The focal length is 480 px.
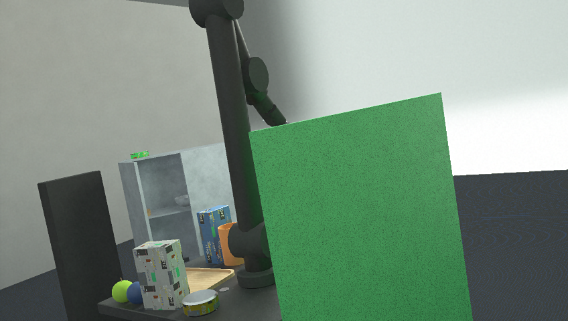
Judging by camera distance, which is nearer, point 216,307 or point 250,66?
point 216,307

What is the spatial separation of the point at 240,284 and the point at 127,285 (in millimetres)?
303

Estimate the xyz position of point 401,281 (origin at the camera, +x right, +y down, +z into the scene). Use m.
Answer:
(0.301, 0.310, 1.239)

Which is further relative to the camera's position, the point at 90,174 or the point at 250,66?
the point at 90,174

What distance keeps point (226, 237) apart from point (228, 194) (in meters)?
1.076

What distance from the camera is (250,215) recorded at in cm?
122.7

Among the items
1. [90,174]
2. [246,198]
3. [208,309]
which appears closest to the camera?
[208,309]

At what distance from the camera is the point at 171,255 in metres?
1.174

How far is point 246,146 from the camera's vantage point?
4.006 ft

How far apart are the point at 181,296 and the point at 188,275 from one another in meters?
0.234

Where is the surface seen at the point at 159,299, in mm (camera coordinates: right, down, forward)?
(-304, 340, 1184)

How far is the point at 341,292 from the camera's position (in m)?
1.019

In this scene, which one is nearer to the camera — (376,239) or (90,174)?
(376,239)

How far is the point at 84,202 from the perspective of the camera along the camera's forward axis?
2566 mm

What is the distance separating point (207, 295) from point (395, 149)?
0.599 metres

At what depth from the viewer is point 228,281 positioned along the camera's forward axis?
1317mm

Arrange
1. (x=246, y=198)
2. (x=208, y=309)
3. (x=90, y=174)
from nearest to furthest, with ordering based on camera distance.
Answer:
(x=208, y=309) < (x=246, y=198) < (x=90, y=174)

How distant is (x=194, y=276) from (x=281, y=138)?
0.678 meters

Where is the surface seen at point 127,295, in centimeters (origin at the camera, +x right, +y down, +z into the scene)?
(-40.2, 34.8, 124.2)

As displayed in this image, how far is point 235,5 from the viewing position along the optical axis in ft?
3.962

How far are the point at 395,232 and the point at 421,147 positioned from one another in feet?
0.989

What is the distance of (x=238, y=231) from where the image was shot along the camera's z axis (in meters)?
1.247

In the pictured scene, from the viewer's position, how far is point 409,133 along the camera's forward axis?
4.408ft
